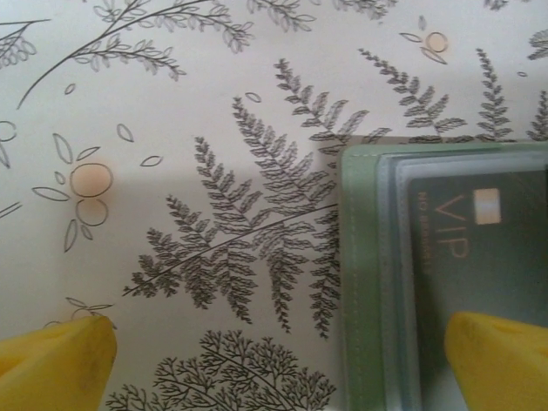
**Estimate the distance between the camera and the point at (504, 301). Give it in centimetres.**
10.6 cm

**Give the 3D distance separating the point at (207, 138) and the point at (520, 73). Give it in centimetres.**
11.4 cm

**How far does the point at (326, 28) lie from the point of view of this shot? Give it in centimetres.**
11.5 cm

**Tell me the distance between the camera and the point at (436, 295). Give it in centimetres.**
10.3 cm

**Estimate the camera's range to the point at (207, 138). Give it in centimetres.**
11.0 cm

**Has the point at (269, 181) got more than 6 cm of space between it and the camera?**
yes

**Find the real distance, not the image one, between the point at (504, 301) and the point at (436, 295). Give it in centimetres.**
2.3 cm

